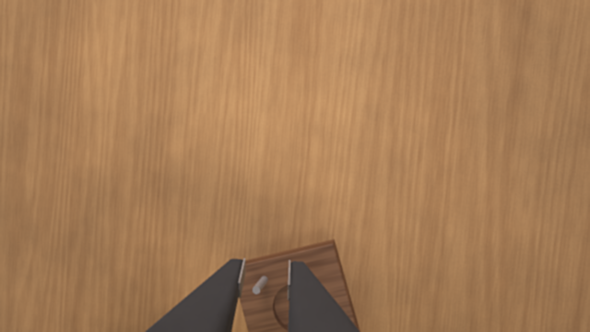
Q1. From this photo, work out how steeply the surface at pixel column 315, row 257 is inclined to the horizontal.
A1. 0 degrees

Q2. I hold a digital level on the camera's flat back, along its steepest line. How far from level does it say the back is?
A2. 10 degrees

